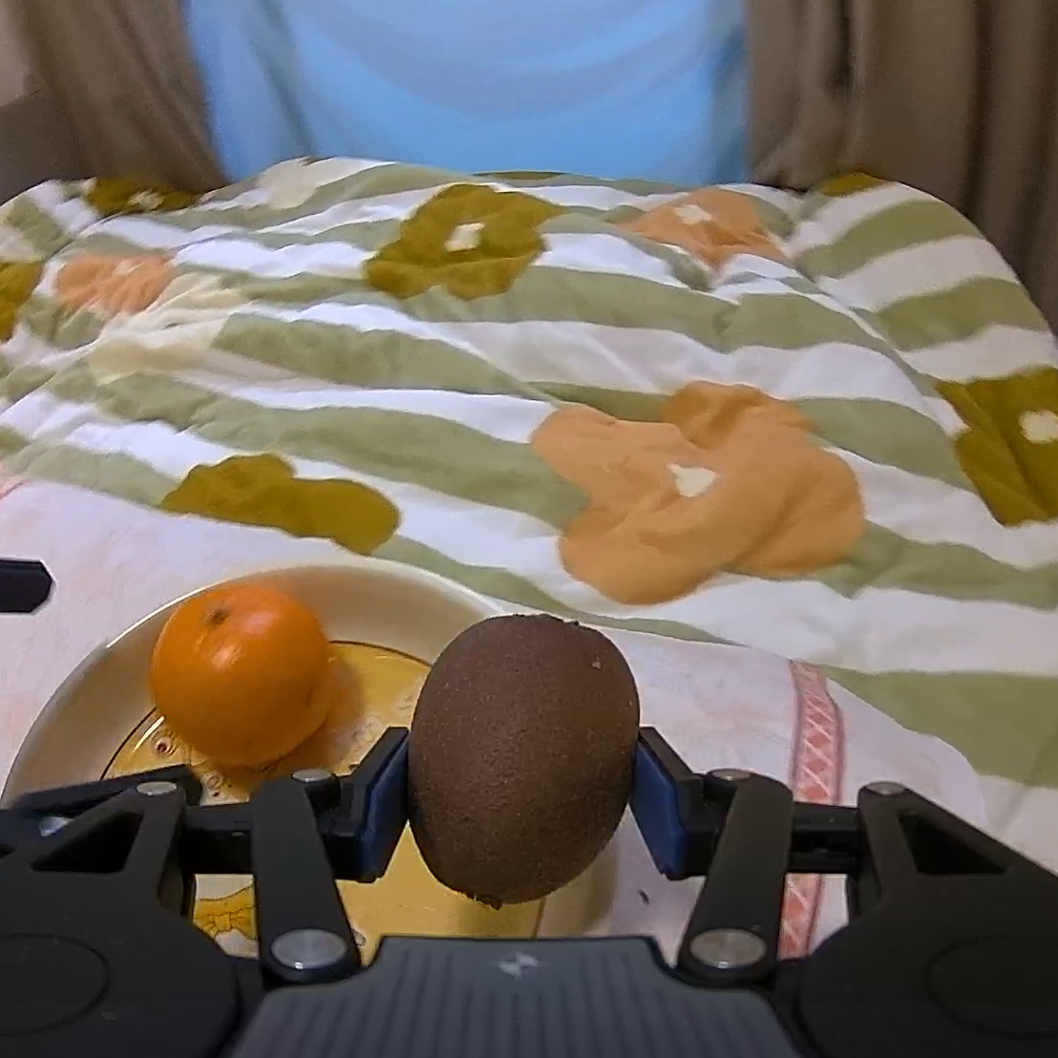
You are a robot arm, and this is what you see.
The estimated width of the kiwi is 4.0 centimetres.
The segment joining the kiwi at pixel (523, 734) and the orange at pixel (243, 678) has a length of 11.2 centimetres.
Measured from the camera, the cloth at pixel (963, 96) is 69.8 centimetres away.
Between the orange at pixel (243, 678) and the kiwi, the one closer to the camera is the kiwi.
